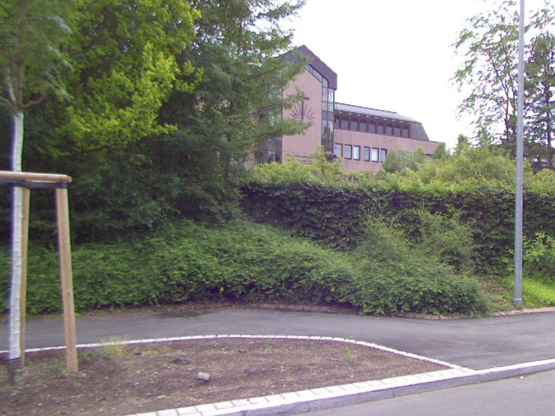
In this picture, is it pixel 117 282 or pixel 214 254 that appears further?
pixel 214 254

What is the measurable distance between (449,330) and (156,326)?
416 centimetres

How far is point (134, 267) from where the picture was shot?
9.46 m

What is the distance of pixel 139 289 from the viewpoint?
8922 mm

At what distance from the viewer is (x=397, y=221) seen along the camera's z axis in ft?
37.8

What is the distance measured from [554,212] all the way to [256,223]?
711 centimetres

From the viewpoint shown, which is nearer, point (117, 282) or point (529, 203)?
point (117, 282)

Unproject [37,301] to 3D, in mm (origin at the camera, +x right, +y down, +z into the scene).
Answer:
(-3675, 1420, 8306)

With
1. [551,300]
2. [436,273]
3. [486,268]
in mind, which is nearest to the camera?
[436,273]

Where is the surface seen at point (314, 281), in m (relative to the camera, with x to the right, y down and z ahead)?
(0.68, 1.30, 9.03)

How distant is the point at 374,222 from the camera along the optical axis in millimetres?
9969

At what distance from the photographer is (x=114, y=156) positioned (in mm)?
9387

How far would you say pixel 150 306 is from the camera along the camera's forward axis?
8.88 m

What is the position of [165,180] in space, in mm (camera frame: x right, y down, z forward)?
(-2284, -540, 10898)

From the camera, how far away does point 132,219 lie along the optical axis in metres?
9.75

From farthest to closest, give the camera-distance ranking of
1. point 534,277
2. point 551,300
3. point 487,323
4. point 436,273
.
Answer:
point 534,277
point 551,300
point 436,273
point 487,323

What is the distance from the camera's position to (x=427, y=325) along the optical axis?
7411 millimetres

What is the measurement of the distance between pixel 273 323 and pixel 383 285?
92.0 inches

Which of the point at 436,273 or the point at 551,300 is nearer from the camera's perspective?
the point at 436,273

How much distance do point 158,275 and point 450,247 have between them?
5.61 m

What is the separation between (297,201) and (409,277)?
13.2 feet

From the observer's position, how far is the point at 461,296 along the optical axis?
27.2 feet

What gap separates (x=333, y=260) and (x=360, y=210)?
2.35 metres
